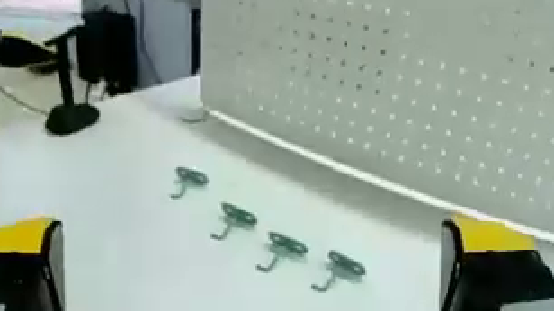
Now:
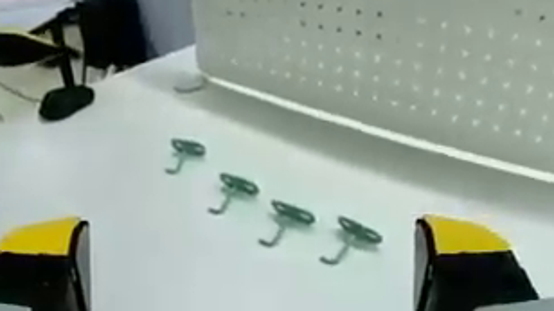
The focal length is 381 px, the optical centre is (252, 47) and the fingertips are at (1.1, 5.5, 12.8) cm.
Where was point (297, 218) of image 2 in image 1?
[292, 249]
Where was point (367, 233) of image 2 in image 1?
[353, 266]
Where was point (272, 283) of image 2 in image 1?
[264, 307]
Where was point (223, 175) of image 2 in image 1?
[225, 204]
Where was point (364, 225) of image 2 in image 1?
[351, 259]
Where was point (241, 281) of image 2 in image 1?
[235, 304]
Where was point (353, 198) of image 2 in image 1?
[343, 235]
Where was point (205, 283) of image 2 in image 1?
[206, 301]
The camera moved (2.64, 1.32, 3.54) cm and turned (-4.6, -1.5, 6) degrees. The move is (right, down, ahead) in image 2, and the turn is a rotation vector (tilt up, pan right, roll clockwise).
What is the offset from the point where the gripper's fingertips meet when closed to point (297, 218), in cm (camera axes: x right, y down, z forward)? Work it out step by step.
In image 1: (292, 249)
Lens distortion: too large to triangulate
Estimated depth ≈ 31.8 cm
Right of the camera ≈ 4.1 cm
Down from the camera ≈ 15.5 cm
Offset = (right, down, depth) − fingertips = (4.1, 15.5, 31.8) − (1.1, 5.5, 12.8) = (3.0, 10.0, 19.0) cm
Is that point where the fingertips would close? no
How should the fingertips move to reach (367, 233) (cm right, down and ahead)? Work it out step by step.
In image 1: (353, 266)
Lens distortion: too large to triangulate
Estimated depth ≈ 28.4 cm
Right of the camera ≈ 9.8 cm
Down from the camera ≈ 15.8 cm
Offset = (right, down, depth) − fingertips = (9.8, 15.8, 28.4) − (1.1, 5.5, 12.8) = (8.7, 10.3, 15.6) cm
Is that point where the fingertips would close? no
